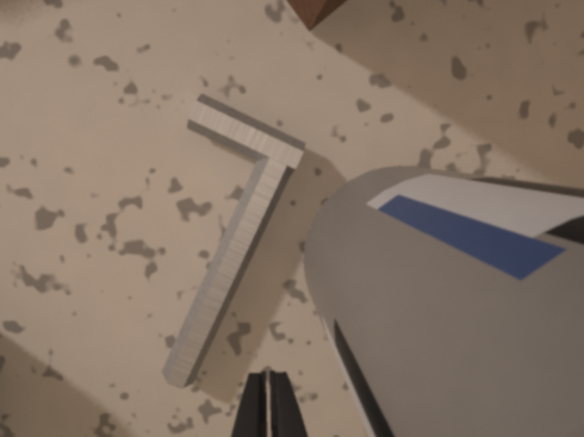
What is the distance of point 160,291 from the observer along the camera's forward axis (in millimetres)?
130

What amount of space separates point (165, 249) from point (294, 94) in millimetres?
57

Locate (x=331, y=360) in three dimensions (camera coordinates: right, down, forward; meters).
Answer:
(0.012, 0.044, 0.138)

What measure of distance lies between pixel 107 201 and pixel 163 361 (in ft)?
0.166

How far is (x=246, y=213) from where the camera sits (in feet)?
0.393

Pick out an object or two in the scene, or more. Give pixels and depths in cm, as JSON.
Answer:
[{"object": "can", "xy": [491, 338], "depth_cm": 3.9}, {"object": "hex key", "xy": [240, 229], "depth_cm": 12.0}]

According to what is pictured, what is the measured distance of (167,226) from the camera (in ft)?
0.416

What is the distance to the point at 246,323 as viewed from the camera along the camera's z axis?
134 millimetres

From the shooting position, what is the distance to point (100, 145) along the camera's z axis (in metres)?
0.121

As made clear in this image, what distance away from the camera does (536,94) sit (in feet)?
0.430

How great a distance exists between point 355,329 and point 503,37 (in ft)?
0.333

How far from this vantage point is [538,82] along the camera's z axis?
13.1cm

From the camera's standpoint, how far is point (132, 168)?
12.3cm

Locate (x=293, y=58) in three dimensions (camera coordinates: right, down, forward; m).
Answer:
(0.000, -0.043, 0.123)
